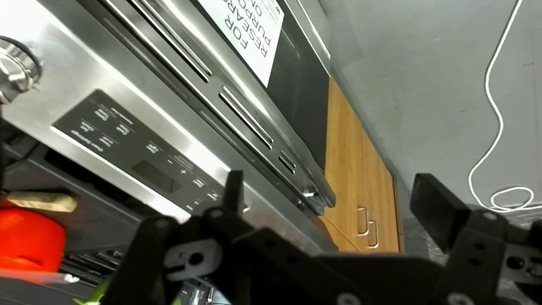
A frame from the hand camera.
Q1. In this picture, how far from the camera is point (396, 132) in cm?
A1. 155.6 centimetres.

Q2. How much farther than point (295, 266) is point (350, 65) from the camera in cm?
A2. 124.2 centimetres.

Q3. Depth of point (356, 146) from the viewer in cm?
A3. 120.3 centimetres.

Q4. Is point (87, 221) nearer the camera than point (429, 188), or is it the reverse?
A4. Point (429, 188).

Q5. From point (336, 136), how far is point (295, 266) in cm?
A5. 99.7 centimetres.

Q6. At what distance from the camera does point (336, 136) appear in cm?
A6. 105.3 centimetres.

